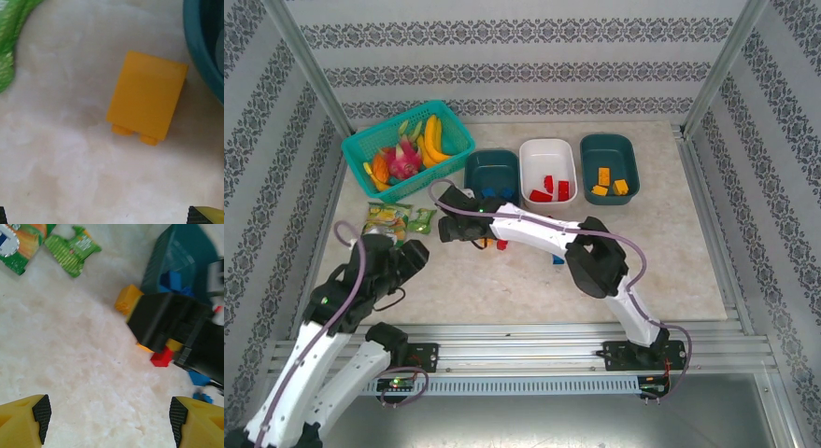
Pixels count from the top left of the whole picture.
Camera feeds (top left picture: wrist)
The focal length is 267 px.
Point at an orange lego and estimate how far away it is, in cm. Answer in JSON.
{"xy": [146, 95], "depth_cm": 13.2}
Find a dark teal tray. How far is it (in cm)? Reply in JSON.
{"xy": [199, 29], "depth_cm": 9.3}
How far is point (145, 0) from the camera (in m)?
0.165
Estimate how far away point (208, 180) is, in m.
0.152
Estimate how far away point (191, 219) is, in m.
0.089
